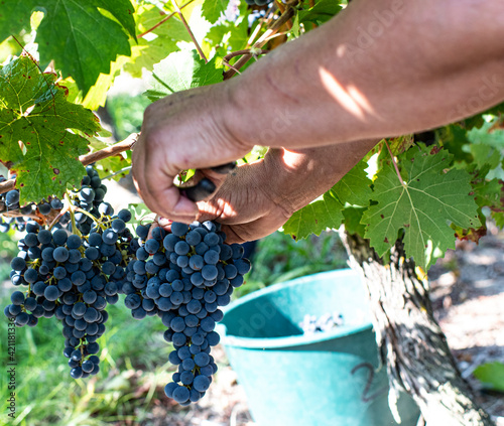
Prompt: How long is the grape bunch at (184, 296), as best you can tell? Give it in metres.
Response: My estimate is 0.183 m.

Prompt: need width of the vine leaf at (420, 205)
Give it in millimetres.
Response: Approximately 151 mm.

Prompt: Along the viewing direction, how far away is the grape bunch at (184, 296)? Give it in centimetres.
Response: The depth is 73.5 cm.

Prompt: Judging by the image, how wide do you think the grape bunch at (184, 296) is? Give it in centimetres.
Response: My estimate is 11.8 cm.

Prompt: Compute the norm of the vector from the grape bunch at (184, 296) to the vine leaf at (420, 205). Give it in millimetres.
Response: Just about 337 mm.

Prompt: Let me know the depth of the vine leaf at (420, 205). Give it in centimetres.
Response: 90.3 cm.

